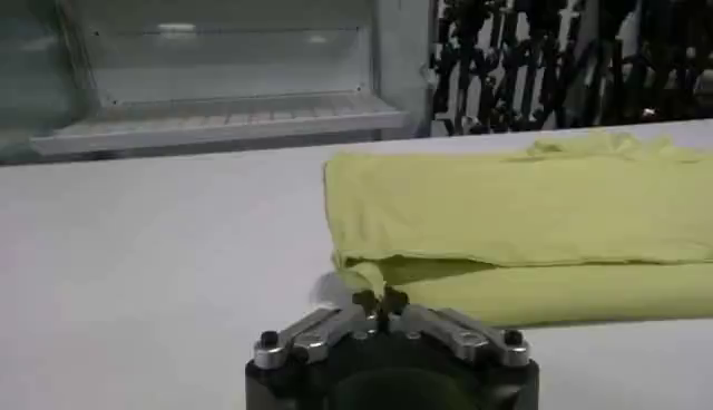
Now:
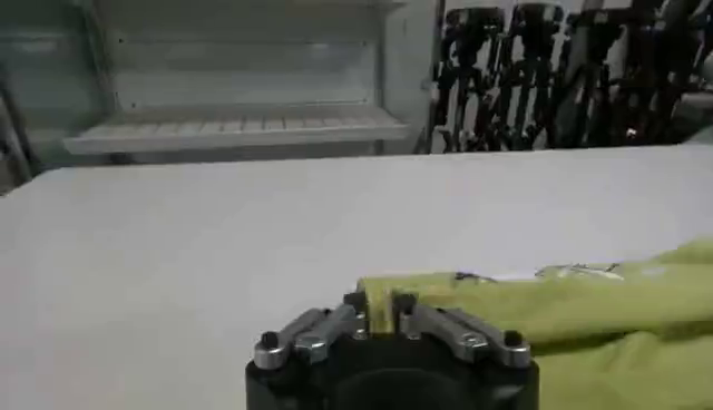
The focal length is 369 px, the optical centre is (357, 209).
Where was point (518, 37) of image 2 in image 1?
[522, 14]
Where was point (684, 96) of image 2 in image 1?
[707, 72]
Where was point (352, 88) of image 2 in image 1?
[347, 77]
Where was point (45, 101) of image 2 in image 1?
[9, 98]
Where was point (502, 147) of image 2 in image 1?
[509, 131]
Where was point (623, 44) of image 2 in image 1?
[637, 17]
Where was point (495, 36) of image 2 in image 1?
[497, 11]
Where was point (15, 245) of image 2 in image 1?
out of view
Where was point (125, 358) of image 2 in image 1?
out of view
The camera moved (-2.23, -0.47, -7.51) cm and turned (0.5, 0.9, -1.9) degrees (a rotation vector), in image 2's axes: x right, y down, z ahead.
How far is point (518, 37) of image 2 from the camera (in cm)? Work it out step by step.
Same point in image 1: (522, 14)
Lens distortion: small
Corrected for the turn = (522, 14) rotated by (-0.5, -0.9, 1.9) degrees = (521, 25)
Shift in y = 25 − 37 = -12 px
Pixels from centre = 25 − 209 = -184 px
Depth = (focal length × move down − pixels from centre × move ahead) / shift = (369 × (-0.47) − (-184) × (-7.51)) / (-12) = (-173.43 − 1381.84) / (-12) = -1555.27 / (-12) = 129.6 cm
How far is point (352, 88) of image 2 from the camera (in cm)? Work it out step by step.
Same point in image 1: (347, 77)
Lens distortion: small
Corrected for the turn = (347, 77) rotated by (-0.5, -0.9, 1.9) degrees = (346, 80)
Shift in y = 80 − 88 = -8 px, too small to triangulate
Estimated depth ≈ 136.1 cm
